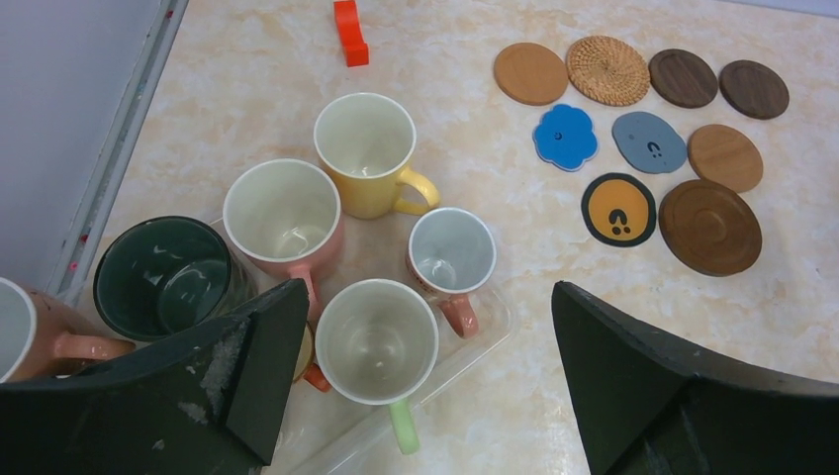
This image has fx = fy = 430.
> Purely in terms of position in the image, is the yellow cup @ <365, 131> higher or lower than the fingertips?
higher
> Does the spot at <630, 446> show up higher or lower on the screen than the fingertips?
lower
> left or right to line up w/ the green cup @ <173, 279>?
left
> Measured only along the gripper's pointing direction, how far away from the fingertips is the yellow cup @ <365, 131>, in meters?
approximately 0.241 m
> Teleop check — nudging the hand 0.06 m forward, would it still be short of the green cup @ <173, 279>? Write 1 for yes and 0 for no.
1
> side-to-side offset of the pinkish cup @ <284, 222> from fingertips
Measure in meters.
0.130 m to the left
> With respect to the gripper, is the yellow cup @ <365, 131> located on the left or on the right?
left
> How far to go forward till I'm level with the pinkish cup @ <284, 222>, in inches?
approximately 7.1 in
